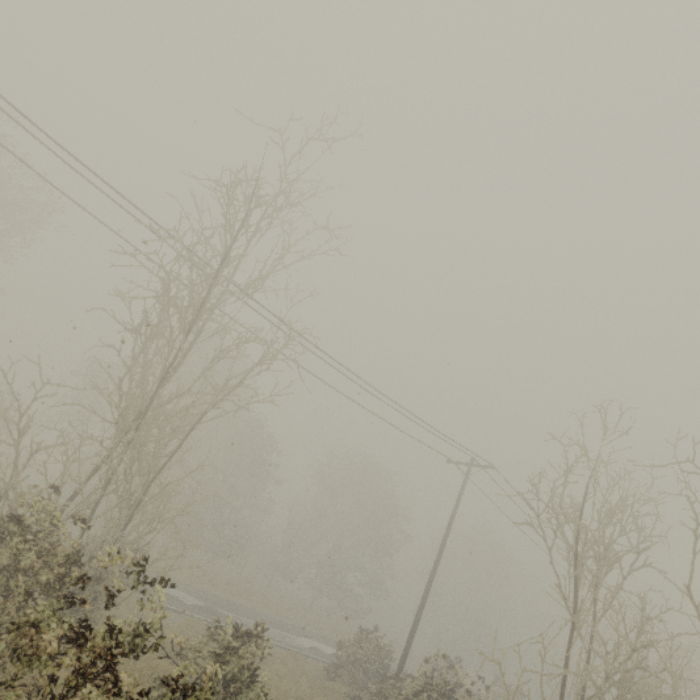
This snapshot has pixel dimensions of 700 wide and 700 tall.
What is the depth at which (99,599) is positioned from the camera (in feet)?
41.4

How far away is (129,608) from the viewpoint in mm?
16282

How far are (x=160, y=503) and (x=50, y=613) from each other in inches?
329

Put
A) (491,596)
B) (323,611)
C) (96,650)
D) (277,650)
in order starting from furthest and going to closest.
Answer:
(491,596) > (323,611) > (277,650) > (96,650)

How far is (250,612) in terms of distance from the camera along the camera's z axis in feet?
84.5

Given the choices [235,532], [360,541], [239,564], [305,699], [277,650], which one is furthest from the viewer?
[360,541]

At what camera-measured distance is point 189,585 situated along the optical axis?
1010 inches

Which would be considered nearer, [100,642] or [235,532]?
[100,642]

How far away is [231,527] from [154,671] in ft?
75.6

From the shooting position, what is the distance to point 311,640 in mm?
26446

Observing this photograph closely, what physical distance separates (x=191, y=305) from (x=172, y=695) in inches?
389

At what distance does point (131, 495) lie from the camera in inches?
482

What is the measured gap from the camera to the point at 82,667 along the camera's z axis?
503 centimetres

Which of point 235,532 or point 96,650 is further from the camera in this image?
point 235,532

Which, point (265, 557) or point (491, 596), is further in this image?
point (491, 596)
